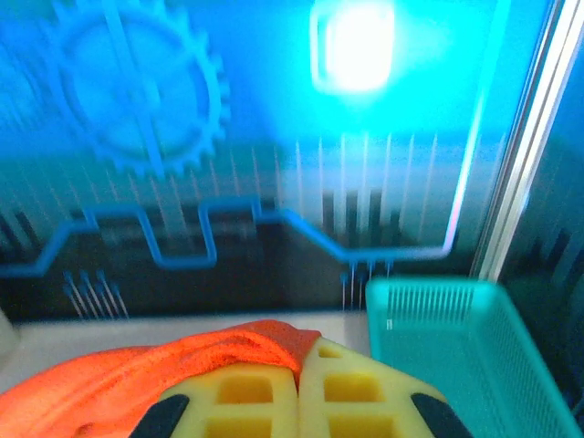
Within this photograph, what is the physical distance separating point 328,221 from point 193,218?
25.3cm

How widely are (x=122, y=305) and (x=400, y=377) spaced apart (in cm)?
85.7

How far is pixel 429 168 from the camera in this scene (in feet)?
1.99

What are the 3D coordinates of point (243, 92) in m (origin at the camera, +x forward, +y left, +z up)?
(0.543, 0.076, 0.198)

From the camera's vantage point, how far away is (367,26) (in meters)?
0.49

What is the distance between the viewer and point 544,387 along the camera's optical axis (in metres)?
0.52

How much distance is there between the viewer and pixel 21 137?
58.6 cm

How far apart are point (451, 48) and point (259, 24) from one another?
0.27 m

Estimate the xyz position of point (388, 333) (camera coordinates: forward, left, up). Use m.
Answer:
(0.731, -0.195, -0.227)

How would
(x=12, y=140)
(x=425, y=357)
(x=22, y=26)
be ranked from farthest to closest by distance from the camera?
(x=425, y=357)
(x=12, y=140)
(x=22, y=26)

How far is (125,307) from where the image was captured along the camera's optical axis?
81.1 centimetres

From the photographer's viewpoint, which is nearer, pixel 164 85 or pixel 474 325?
pixel 164 85

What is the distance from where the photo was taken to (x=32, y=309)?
2.681ft

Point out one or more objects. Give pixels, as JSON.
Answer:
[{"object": "teal mesh basket", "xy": [456, 347]}]

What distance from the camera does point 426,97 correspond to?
0.54 metres

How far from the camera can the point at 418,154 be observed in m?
0.59

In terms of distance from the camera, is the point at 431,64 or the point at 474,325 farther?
the point at 474,325

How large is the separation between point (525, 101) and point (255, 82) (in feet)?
1.32
